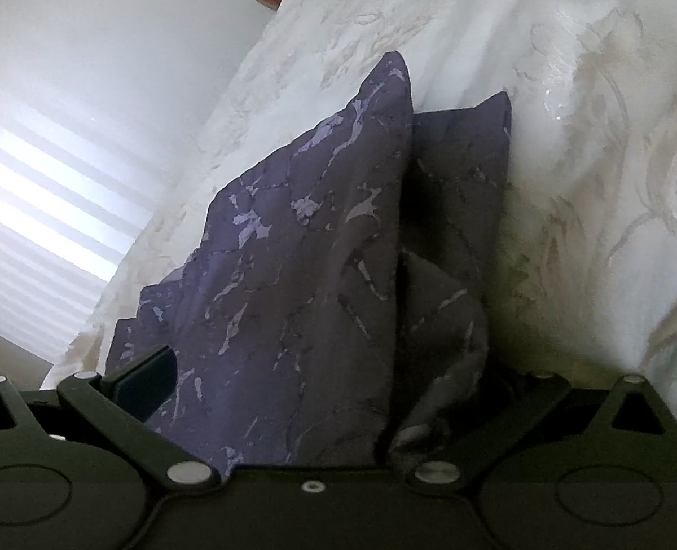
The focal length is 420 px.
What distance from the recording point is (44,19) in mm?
1086

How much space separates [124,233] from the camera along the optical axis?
1.443 metres

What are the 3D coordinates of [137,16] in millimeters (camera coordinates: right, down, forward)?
(-784, -1018, 1279)

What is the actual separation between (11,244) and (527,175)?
1789mm

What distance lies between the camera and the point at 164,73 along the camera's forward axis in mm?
1386

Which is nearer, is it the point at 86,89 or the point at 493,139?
the point at 493,139

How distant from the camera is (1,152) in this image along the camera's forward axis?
3.714 feet

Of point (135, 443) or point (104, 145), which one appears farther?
point (104, 145)

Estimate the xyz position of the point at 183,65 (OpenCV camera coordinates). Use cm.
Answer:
(-60.5, -82.4, 141.5)

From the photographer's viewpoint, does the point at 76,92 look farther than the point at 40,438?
Yes

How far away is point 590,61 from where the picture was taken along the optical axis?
0.155 metres

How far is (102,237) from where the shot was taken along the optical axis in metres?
1.407

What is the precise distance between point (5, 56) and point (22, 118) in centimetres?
28.4

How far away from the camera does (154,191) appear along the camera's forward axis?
1463mm

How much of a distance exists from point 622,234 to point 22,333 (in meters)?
2.320

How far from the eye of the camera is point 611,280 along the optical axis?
122mm

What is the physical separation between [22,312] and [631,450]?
215.8 cm

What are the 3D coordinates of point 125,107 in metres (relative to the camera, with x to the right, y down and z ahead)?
(-0.800, -0.630, 1.340)

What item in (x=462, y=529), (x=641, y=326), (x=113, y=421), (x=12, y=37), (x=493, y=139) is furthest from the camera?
(x=12, y=37)

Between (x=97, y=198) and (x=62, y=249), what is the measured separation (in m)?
0.247

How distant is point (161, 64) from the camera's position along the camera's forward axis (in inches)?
54.05

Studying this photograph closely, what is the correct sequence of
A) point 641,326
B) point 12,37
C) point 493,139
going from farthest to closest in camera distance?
point 12,37
point 493,139
point 641,326

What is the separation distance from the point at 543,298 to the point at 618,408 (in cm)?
7.9
